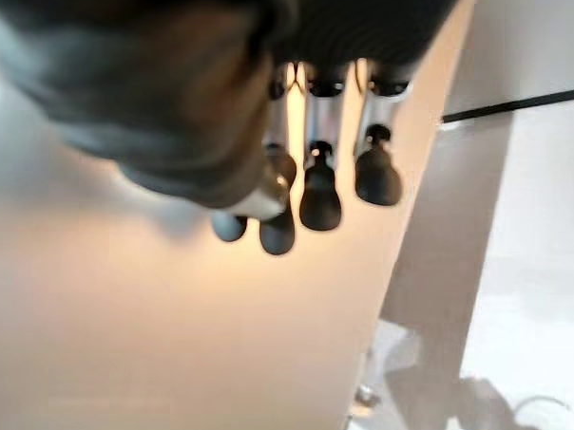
the spot at (x=138, y=198) camera range: 3.5 inches
depth of the spot at (x=150, y=394): 3.5 inches
the spot at (x=139, y=394) range from camera: 3.4 inches
distance the spot at (x=86, y=416) to the spot at (x=181, y=196): 2.7 inches
range to the spot at (x=49, y=273): 2.9 inches
